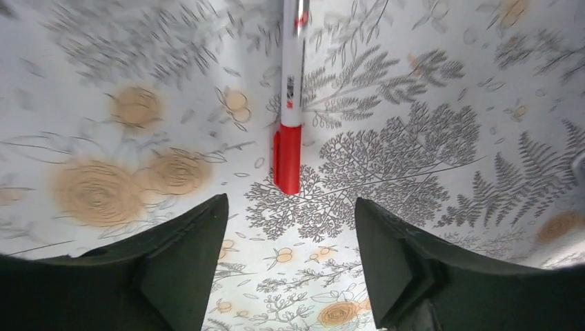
How much farther forward along the tool axis is the marker at (287, 137) than the fingertips? Answer: Approximately 0.029 m.
lateral delta fingertips to the marker at (287, 137) Answer: About 0.001 m left, I think.
